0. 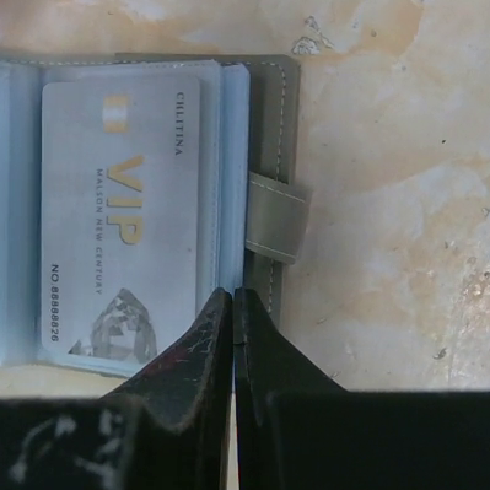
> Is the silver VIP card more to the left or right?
left
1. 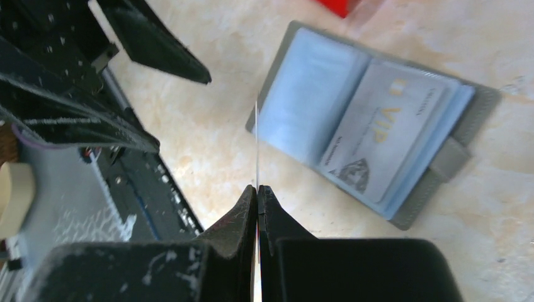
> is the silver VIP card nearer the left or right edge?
right
